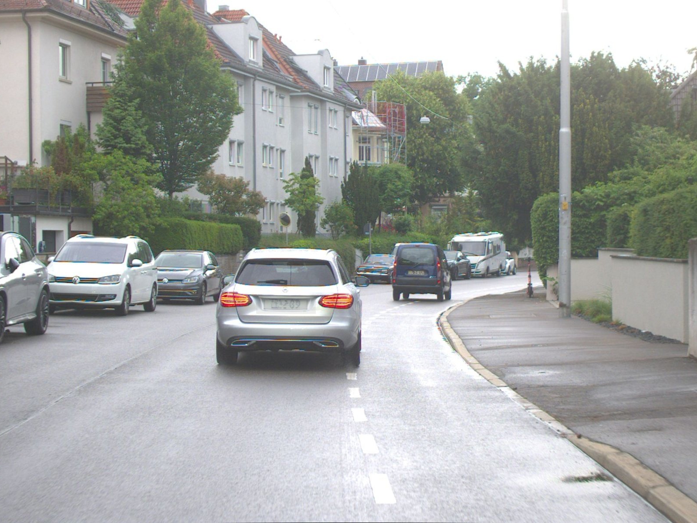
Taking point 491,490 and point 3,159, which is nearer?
point 491,490

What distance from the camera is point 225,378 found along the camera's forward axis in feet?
52.6

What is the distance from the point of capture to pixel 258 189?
64889 mm

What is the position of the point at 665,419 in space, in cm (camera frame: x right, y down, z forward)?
(256, 127, 1210)

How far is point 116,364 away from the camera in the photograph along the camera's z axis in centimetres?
1773

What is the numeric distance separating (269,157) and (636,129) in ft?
82.9

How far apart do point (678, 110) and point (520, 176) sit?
21.3ft

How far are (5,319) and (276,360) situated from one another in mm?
5475

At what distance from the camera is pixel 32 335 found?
2211cm

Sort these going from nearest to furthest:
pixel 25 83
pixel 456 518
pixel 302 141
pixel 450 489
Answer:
pixel 456 518
pixel 450 489
pixel 25 83
pixel 302 141

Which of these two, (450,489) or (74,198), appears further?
(74,198)

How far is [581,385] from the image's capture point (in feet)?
50.3

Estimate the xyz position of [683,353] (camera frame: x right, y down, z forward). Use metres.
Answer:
(4.05, 1.10, 18.07)

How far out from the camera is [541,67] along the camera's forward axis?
174ft

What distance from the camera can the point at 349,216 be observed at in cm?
7837

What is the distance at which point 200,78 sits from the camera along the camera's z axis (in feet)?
184

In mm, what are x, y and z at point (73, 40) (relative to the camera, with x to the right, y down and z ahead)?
(-10229, -8186, 55522)

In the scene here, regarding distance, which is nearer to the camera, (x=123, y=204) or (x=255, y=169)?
(x=123, y=204)

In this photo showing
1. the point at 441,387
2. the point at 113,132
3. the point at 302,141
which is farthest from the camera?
the point at 302,141

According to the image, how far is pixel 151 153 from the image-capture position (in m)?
54.9

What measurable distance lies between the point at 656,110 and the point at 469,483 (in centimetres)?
4590

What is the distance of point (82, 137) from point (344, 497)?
4674cm

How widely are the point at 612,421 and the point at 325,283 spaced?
561cm
